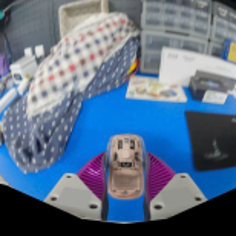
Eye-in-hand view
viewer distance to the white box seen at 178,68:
442 mm
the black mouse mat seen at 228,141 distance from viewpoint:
275 mm
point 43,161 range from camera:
253 mm
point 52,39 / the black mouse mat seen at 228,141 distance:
1031 mm
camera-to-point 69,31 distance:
610 mm
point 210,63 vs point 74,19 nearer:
Point 210,63
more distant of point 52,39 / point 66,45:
Point 52,39
